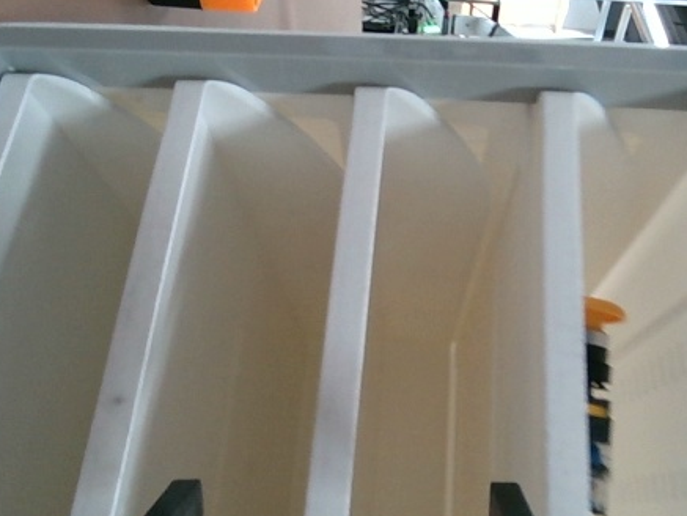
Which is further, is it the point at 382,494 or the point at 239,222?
the point at 382,494

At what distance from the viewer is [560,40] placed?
216 mm

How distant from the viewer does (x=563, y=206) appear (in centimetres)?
19.6

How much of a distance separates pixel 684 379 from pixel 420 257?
6.12 inches

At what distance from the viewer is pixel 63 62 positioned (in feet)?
0.778

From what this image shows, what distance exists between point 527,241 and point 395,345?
304 millimetres

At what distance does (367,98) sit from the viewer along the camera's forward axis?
0.743 feet

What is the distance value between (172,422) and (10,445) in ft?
0.209

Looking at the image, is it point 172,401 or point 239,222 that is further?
point 239,222

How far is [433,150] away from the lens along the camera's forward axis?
0.253 metres

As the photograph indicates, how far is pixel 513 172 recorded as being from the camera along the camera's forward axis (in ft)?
0.852

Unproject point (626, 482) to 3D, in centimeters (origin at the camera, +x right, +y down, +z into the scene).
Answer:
(13.8, 10.9, 28.2)

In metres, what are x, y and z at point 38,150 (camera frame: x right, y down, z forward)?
(-0.116, -0.041, 0.242)

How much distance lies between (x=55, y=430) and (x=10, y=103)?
12.6cm

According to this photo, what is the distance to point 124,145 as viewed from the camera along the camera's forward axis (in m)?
0.271

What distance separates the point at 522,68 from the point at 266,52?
9.2 cm

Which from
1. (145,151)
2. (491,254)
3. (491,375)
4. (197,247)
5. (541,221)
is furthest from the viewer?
(491,254)

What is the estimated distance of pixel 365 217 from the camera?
0.206m

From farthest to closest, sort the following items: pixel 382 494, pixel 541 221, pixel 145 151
pixel 382 494
pixel 145 151
pixel 541 221

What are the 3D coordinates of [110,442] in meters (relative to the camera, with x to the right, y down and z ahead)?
(-0.068, 0.054, 0.179)

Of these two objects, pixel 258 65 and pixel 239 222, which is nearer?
pixel 258 65

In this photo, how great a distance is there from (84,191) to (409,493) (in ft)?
1.099

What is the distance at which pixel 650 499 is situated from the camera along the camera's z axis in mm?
256
